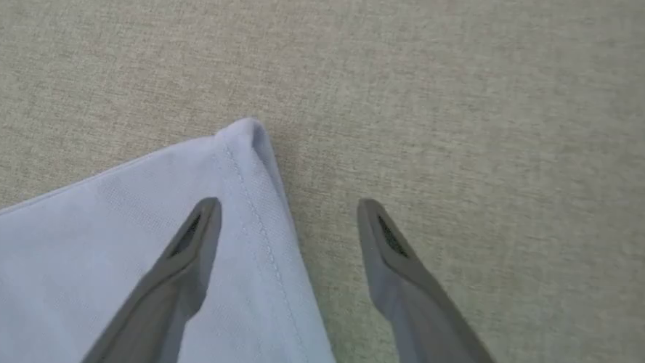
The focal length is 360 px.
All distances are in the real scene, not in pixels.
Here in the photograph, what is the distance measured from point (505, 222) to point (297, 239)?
0.074 m

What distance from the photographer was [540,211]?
131 millimetres

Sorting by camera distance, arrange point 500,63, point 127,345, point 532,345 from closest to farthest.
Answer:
point 127,345 < point 532,345 < point 500,63

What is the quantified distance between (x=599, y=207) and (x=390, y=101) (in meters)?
0.082

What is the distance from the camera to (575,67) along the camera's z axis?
0.145 m

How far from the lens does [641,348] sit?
0.119 meters

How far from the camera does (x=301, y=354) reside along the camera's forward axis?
12.3cm

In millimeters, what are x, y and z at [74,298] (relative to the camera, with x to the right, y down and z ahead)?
(-101, 48, 136)

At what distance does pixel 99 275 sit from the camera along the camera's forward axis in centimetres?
13.8

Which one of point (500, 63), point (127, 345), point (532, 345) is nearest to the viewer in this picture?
point (127, 345)

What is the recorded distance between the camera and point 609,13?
151 millimetres

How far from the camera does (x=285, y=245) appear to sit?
0.430ft

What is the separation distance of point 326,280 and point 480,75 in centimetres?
9.9

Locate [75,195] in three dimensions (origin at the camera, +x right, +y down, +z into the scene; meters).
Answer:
(-0.107, 0.006, 0.146)

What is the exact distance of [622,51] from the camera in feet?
0.479

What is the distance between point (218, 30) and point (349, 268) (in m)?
0.120

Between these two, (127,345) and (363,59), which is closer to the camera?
(127,345)

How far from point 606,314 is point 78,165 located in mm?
209

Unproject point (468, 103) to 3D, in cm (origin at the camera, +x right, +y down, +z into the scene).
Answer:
(5.6, -3.0, 14.3)

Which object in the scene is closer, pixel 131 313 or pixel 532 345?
pixel 131 313

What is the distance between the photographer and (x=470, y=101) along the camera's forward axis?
14.3 centimetres

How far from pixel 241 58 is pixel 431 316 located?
0.428 feet

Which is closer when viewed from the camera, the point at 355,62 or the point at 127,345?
the point at 127,345
